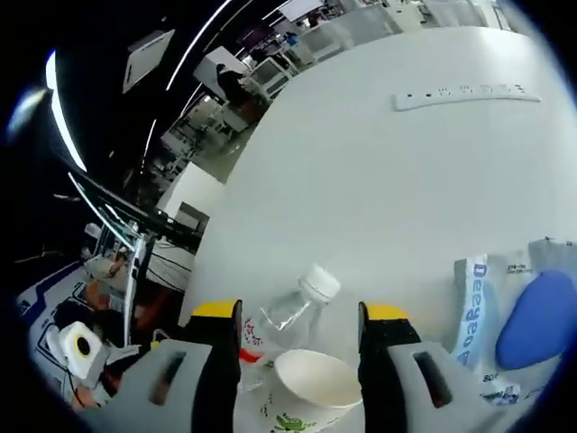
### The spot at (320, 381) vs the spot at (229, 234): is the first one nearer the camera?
Yes

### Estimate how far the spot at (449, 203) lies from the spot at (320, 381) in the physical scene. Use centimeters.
18 centimeters

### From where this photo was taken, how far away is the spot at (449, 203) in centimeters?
13 centimeters

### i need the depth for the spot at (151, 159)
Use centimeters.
376 centimeters

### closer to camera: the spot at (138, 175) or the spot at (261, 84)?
The spot at (261, 84)

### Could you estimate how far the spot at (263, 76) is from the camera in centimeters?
209 centimeters

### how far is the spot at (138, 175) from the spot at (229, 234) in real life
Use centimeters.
526 centimeters

